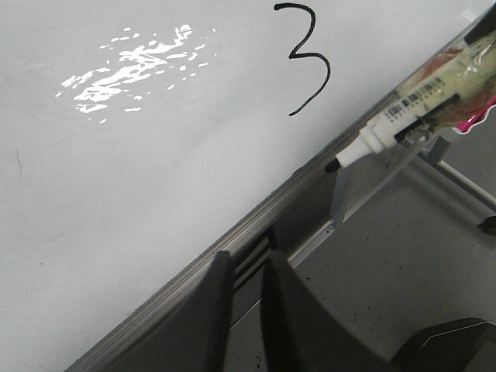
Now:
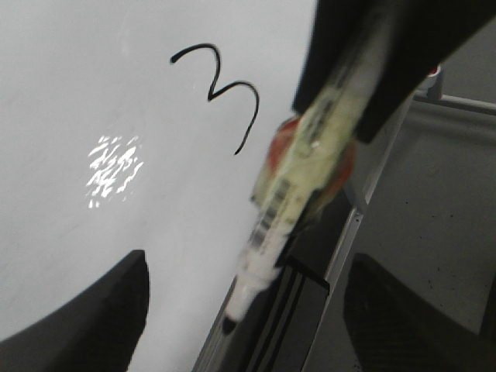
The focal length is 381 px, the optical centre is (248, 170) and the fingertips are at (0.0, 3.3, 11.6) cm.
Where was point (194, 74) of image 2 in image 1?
[287, 29]
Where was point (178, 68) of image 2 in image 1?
[278, 17]
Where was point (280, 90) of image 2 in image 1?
[345, 81]
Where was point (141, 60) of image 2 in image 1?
out of view
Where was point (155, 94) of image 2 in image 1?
[249, 30]
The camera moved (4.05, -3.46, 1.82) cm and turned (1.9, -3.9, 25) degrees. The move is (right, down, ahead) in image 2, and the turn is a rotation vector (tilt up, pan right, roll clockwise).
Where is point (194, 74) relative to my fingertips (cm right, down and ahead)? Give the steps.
In image 1: (287, 29)
Lens distortion: small
With the camera's turn undone = (287, 29) rotated by (-1.9, 3.9, -25) degrees = (252, 34)
Disparity in x = 252 − 194 = 58 px
Pixels from centre = 252 − 248 = 4 px
Depth = (focal length × move right − pixels from centre × move ahead) ÷ disparity = (381 × 4.05 − 4 × 1.82) ÷ 58 = (1543.05 − 7.28) ÷ 58 = 1535.77 ÷ 58 = 26.5 cm
Right of the camera = (x − centre x) × depth ÷ focal length = (194 − 248) × 26.5 ÷ 381 = -3.8 cm
Down from the camera = (y − centre y) × depth ÷ focal length = (74 − 170) × 26.5 ÷ 381 = -6.7 cm
Offset = (right, down, depth) − fingertips = (-3.8, -6.7, 26.5) − (0.0, 3.3, 11.6) = (-3.8, -10.0, 14.9) cm
Would the fingertips close on that exact spot? no
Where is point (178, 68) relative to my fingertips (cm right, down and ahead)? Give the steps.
In image 1: (278, 17)
Lens distortion: small
With the camera's turn undone = (278, 17) rotated by (-1.9, 3.9, -25) degrees = (239, 27)
Disparity in x = 239 − 178 = 61 px
Pixels from centre = 239 − 248 = -9 px
Depth = (focal length × move right − pixels from centre × move ahead) ÷ disparity = (381 × 4.05 − (-9) × 1.82) ÷ 61 = (1543.05 − (-16.38)) ÷ 61 = 1559.43 ÷ 61 = 25.6 cm
Right of the camera = (x − centre x) × depth ÷ focal length = (178 − 248) × 25.6 ÷ 381 = -4.7 cm
Down from the camera = (y − centre y) × depth ÷ focal length = (68 − 170) × 25.6 ÷ 381 = -6.9 cm
Offset = (right, down, depth) − fingertips = (-4.7, -6.9, 25.6) − (0.0, 3.3, 11.6) = (-4.7, -10.2, 14.0) cm
Would the fingertips close on that exact spot? no
